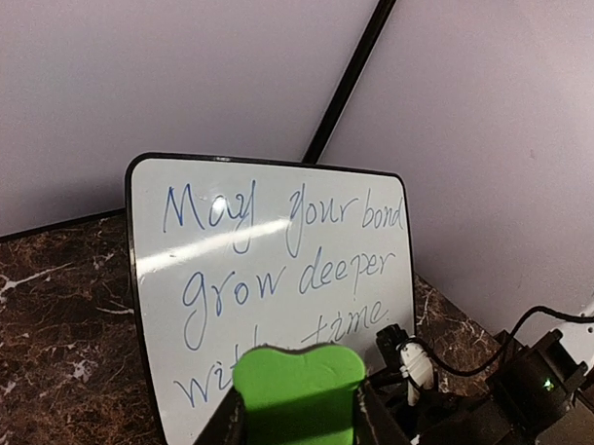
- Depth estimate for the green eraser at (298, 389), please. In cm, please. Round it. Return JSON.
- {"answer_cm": 9}
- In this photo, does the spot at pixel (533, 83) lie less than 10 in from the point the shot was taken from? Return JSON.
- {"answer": false}
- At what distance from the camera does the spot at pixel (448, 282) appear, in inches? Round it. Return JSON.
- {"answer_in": 32}
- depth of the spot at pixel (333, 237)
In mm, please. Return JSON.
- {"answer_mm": 411}
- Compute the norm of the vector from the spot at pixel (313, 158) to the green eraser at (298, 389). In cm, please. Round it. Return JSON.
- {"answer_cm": 91}
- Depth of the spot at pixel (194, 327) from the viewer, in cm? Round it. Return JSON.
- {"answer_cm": 29}
